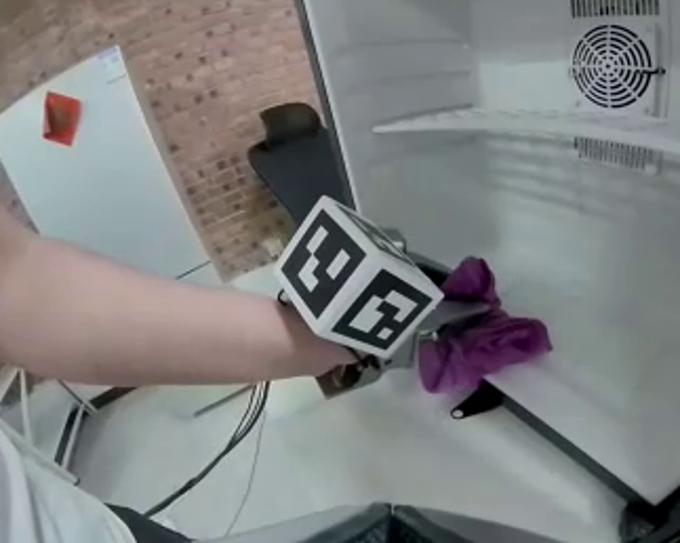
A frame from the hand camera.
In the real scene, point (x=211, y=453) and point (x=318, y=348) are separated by 1.16 m, point to point.
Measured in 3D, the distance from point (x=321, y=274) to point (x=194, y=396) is 1.32 m.
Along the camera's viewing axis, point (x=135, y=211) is 1.00 m out.
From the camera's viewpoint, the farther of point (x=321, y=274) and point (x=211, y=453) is point (x=211, y=453).
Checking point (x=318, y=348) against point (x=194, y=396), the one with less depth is point (x=318, y=348).
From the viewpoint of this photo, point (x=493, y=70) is 0.34 m away.
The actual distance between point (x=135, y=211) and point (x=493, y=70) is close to 1.06 m.
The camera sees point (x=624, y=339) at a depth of 0.24 m.
